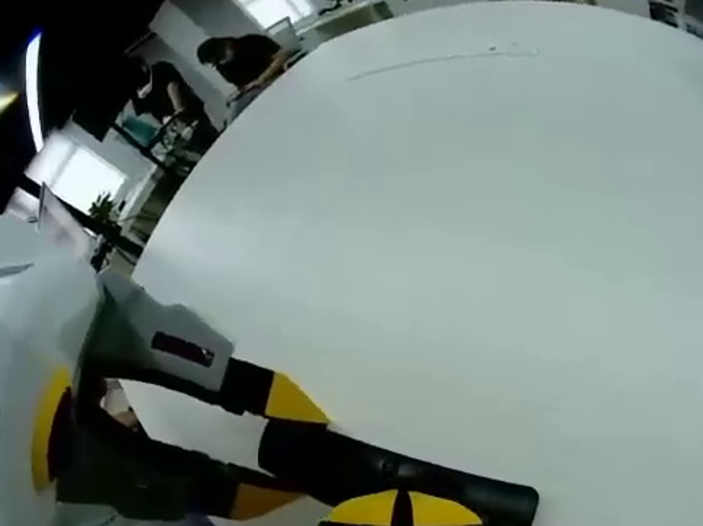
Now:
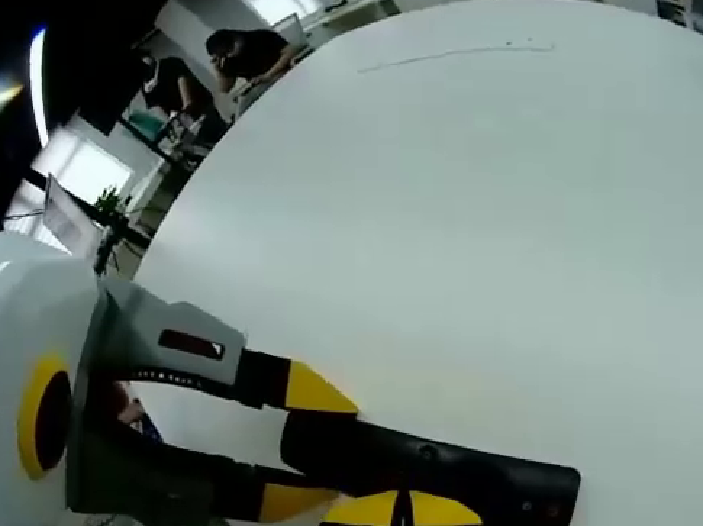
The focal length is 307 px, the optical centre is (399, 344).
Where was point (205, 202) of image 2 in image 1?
[196, 208]
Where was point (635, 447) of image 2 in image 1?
[603, 461]
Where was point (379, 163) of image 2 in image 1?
[358, 172]
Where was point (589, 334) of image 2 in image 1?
[557, 345]
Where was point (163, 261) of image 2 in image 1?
[157, 265]
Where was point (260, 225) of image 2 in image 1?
[245, 234]
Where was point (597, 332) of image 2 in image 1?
[566, 344]
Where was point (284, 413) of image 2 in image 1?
[264, 421]
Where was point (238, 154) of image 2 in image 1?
[229, 160]
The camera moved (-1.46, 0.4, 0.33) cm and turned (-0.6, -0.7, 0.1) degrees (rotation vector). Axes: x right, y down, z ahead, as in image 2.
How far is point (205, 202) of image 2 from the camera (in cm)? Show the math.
In image 1: (196, 208)
Lens distortion: too large to triangulate
Estimated depth ≈ 38.9 cm
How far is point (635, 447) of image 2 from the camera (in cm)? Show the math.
In image 1: (603, 461)
Lens distortion: too large to triangulate
Estimated depth ≈ 10.0 cm
